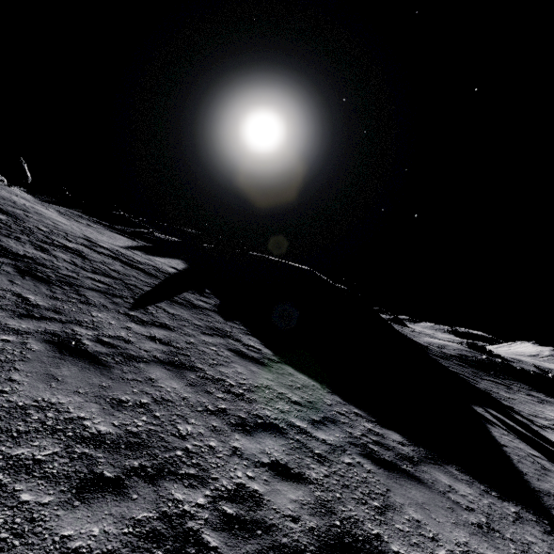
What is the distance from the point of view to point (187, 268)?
20.4 metres

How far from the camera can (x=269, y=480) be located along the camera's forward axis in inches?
156

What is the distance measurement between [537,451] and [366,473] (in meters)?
9.53

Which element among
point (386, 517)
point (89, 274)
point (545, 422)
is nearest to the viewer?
point (386, 517)

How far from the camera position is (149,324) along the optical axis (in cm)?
770

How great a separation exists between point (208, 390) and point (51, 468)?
2827mm

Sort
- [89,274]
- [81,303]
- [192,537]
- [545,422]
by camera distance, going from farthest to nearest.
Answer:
[545,422] > [89,274] > [81,303] > [192,537]

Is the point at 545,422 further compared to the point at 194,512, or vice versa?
the point at 545,422

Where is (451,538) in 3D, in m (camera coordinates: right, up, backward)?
(2.46, -3.68, -4.21)

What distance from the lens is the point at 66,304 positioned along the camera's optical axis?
6919 mm

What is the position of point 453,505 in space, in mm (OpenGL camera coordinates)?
(2984, -3863, -5049)

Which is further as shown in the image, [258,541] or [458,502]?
[458,502]

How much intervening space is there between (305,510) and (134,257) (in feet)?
52.3

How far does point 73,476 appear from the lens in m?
2.97

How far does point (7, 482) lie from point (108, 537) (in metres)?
1.03

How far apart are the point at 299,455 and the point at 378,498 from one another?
1.28 meters

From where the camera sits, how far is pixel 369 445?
601cm

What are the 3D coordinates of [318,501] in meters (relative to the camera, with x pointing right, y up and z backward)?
(0.54, -2.93, -3.92)

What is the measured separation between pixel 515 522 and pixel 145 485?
250 inches

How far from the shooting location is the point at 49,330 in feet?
18.0

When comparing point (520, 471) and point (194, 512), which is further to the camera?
point (520, 471)

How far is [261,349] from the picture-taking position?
9.48 meters

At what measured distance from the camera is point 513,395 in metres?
22.9
